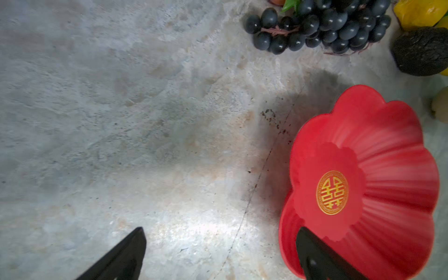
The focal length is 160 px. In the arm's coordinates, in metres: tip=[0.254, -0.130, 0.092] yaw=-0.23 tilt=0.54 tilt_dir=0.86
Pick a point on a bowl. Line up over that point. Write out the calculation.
Bowl: at (388, 149)
Where the gripper would land: (198, 192)
Offset right in the image ≈ 0.271 m
Offset up in the image ≈ 0.042 m
Image right, in the arm's axes = (cos(yaw), sin(yaw)) = (cos(-0.23), sin(-0.23)) = (0.974, -0.228)
Image up, in the arm's axes = (-sin(yaw), cos(yaw)) = (0.228, 0.974)
Move = offset right · image right + offset up · image up = 0.271 · (0.974, -0.228) + 0.042 · (0.228, 0.974) = (0.274, -0.021) m
Goal = tip + move = (0.254, -0.130) + (0.274, -0.021) = (0.528, -0.151) m
Distance to move = √(0.274² + (-0.021)²) = 0.275 m
Lined up to begin with (within 0.02 m)? 0.275 ≥ 0.02, so no
